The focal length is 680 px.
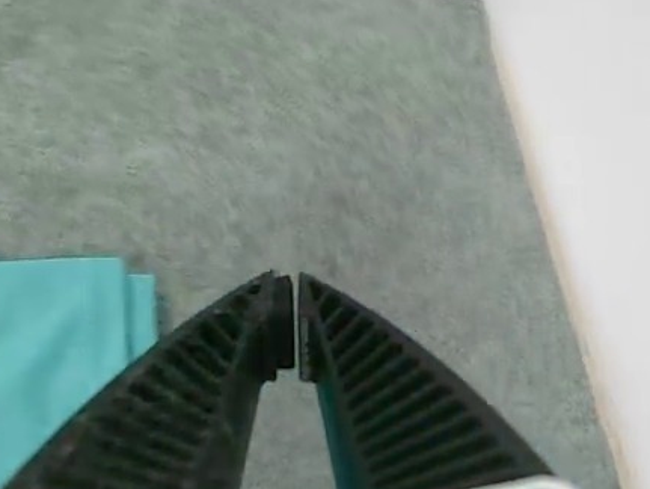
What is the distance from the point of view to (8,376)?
10.36 inches

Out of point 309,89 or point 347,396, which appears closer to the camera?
point 347,396

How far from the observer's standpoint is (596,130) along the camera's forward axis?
423 mm

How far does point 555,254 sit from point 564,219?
2.4cm

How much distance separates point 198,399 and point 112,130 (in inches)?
10.32

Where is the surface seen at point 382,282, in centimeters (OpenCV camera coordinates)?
(3.2, 2.1, 38.0)

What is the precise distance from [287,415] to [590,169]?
24.4cm

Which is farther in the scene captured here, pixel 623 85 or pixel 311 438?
pixel 623 85

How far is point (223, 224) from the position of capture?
348mm

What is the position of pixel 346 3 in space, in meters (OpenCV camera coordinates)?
(0.014, -0.158, 0.441)

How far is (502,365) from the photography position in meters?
0.399

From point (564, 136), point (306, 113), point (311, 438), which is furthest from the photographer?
point (564, 136)

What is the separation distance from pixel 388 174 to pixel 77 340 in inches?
8.11

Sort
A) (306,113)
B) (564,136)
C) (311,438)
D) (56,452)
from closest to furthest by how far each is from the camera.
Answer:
(56,452) < (311,438) < (306,113) < (564,136)

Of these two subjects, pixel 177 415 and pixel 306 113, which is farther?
pixel 306 113

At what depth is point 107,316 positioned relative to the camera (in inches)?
11.19

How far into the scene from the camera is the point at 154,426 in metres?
0.095

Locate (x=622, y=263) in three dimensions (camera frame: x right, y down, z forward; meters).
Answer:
(0.176, 0.011, 0.407)

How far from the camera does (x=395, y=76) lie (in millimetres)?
439

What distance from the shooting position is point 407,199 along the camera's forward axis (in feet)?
1.343

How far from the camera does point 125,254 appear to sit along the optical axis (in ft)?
1.050

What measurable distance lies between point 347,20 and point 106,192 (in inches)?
7.96

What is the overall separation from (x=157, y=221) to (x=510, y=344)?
0.709ft
